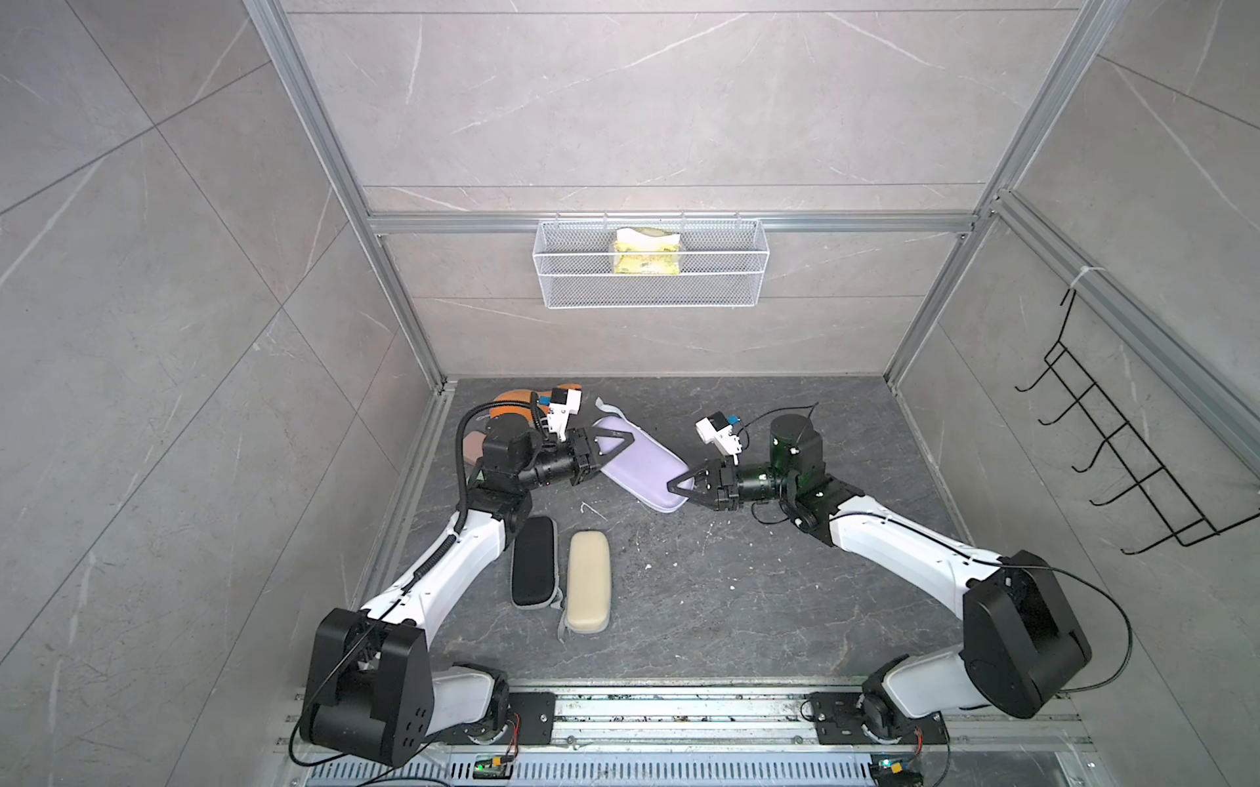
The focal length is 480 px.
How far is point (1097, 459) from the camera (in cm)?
71.6
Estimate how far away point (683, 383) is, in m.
1.219
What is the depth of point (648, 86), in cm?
77.1
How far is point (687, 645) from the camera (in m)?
0.825
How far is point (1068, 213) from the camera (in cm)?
76.8
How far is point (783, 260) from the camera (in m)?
1.011
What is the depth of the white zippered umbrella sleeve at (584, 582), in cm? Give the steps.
True span ≈ 18.2 cm
Opposite edges: (584, 530), (584, 634)
Span in pixels = 634 − 530 = 104 px
Distance = focal length × true span / span in pixels = 480 × 18.2 / 104 = 84.0 cm
